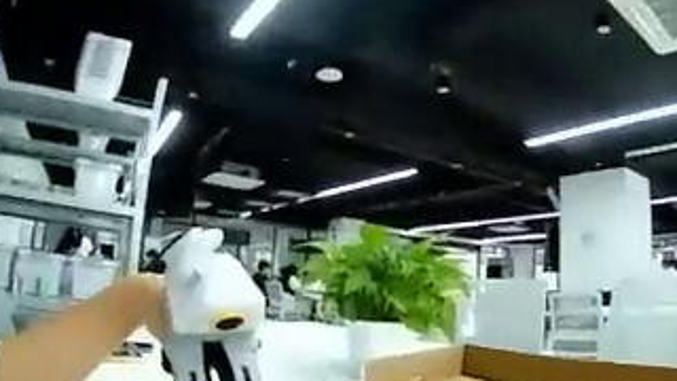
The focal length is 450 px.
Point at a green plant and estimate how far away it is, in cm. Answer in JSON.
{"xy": [377, 278], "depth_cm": 90.1}
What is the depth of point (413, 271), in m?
0.904
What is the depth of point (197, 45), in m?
3.126
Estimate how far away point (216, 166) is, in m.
5.335
